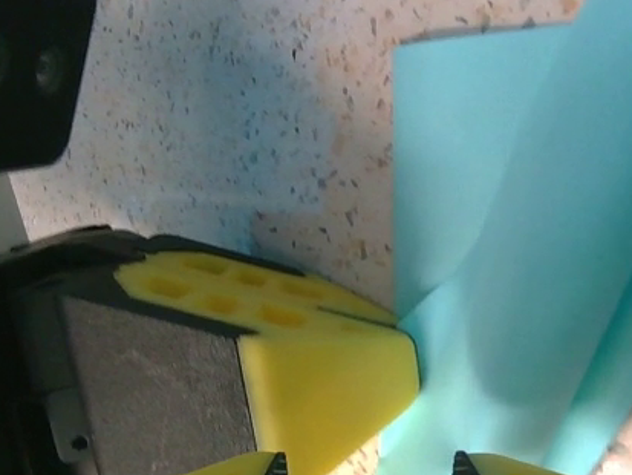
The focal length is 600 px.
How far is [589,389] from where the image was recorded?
102 millimetres

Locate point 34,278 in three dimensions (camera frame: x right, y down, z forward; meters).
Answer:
(-0.059, 0.009, 0.129)

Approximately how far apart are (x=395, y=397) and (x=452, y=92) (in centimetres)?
6.3

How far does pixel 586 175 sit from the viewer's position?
0.309 ft

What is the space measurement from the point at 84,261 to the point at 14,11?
0.052 meters

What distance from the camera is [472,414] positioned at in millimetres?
115

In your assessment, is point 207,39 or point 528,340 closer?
point 528,340

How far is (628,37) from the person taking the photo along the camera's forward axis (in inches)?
3.43

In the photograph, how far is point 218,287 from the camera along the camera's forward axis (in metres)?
0.128

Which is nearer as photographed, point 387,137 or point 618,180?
point 618,180

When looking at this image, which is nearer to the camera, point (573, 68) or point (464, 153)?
point (573, 68)

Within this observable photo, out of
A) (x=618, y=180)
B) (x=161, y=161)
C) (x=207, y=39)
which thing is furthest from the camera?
(x=161, y=161)

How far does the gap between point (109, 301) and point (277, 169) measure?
2.62 inches

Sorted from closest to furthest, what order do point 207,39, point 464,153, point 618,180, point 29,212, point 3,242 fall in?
1. point 618,180
2. point 464,153
3. point 3,242
4. point 207,39
5. point 29,212

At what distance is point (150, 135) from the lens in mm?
216

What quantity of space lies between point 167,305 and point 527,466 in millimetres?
68

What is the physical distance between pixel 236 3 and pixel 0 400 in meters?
0.115

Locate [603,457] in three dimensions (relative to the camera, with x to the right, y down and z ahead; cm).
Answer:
(5.1, 3.9, 10.1)

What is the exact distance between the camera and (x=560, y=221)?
0.323 ft

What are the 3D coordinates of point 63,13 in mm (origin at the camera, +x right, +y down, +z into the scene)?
(-52, -47, 130)

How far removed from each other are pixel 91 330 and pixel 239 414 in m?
0.030

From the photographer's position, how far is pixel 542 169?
0.102 metres

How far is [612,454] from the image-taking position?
3.94 inches
